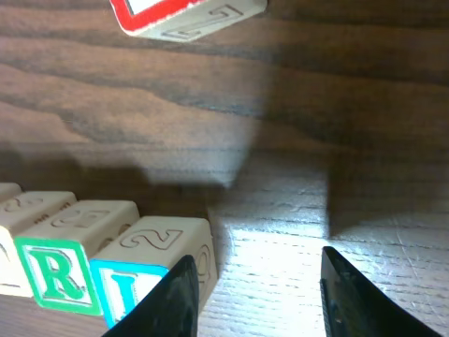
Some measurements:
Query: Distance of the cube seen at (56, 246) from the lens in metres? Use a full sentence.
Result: The depth at the cube seen at (56, 246) is 0.097 m.
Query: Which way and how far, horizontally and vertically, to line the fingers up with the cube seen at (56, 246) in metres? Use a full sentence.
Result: Lining the jaws up with the cube seen at (56, 246) requires a translation of 0.062 m to the left and 0.007 m up.
